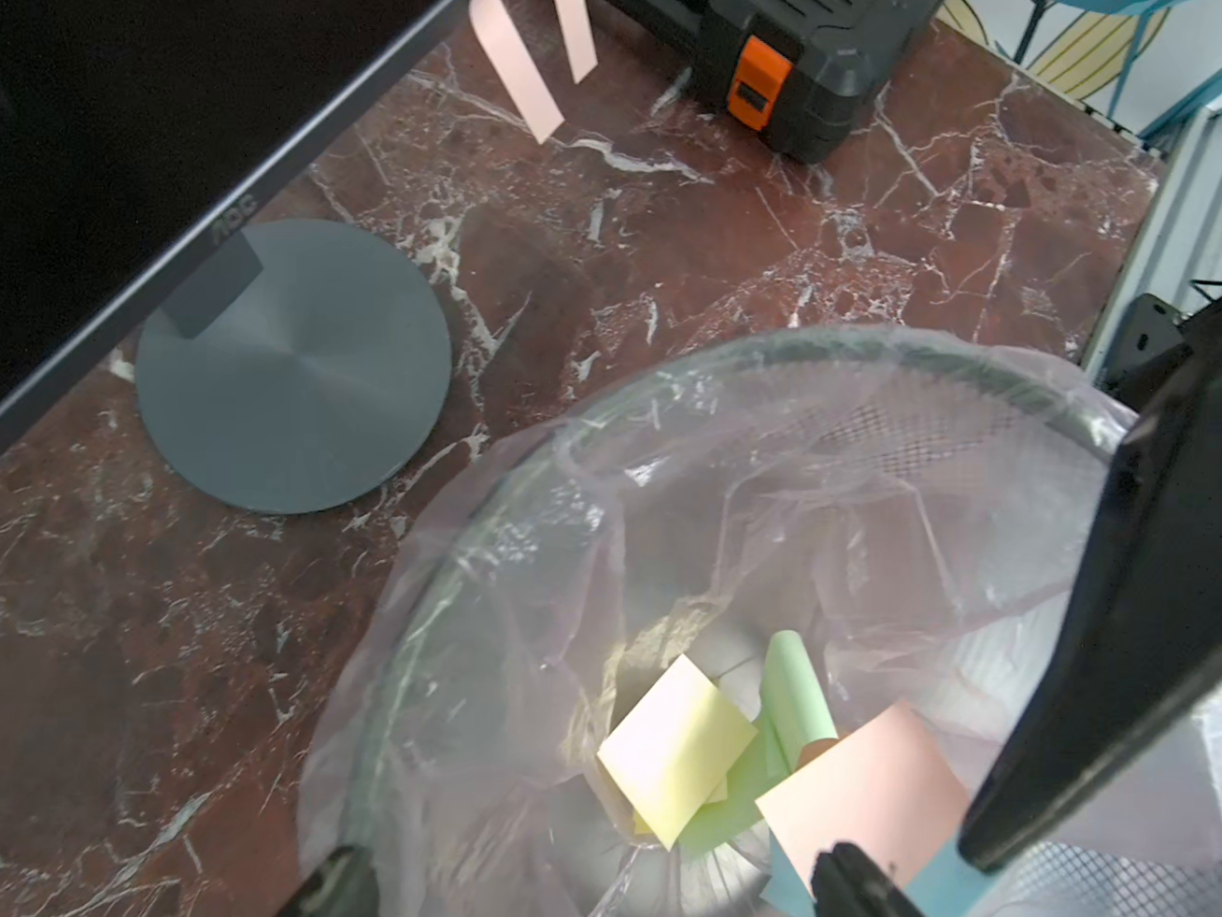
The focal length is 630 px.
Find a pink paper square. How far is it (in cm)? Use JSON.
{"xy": [864, 793], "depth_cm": 24.8}
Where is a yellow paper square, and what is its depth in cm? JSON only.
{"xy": [673, 748], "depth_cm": 30.8}
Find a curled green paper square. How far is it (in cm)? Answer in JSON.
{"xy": [793, 690], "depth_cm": 28.4}
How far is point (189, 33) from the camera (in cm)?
19.8
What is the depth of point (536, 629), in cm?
15.1
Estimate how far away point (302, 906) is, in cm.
7.9
